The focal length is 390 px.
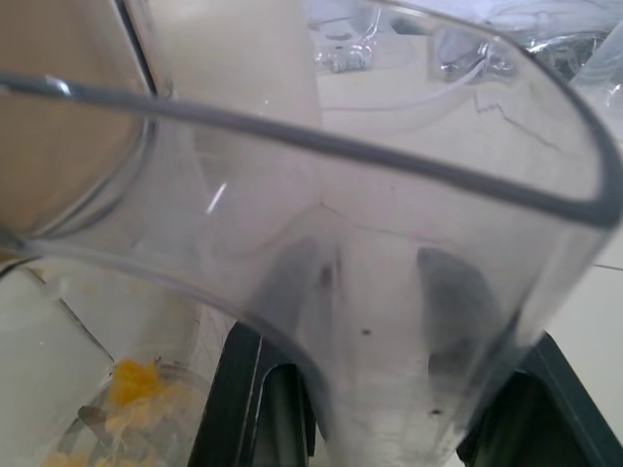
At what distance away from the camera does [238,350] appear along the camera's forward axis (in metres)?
0.064

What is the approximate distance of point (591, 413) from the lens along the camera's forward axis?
0.189 feet

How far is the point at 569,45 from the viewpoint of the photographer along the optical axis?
0.327 meters

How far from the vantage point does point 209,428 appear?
5.4cm

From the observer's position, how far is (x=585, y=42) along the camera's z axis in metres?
0.327

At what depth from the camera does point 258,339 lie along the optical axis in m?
0.066

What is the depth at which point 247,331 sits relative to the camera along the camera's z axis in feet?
0.221

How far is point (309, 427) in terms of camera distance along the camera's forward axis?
0.071m

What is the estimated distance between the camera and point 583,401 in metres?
0.059
